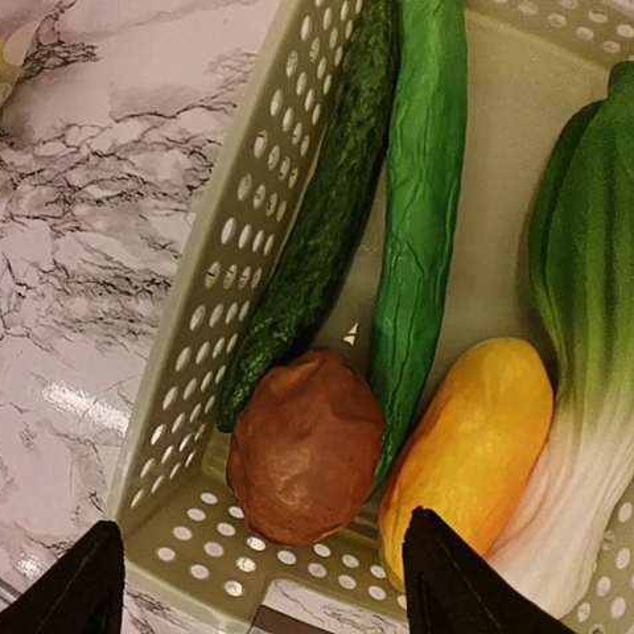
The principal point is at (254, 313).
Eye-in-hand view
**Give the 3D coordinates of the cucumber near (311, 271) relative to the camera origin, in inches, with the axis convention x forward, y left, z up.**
7.0, -0.9, 0.7

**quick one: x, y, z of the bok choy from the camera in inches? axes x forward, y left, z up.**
4.9, -5.0, 1.4

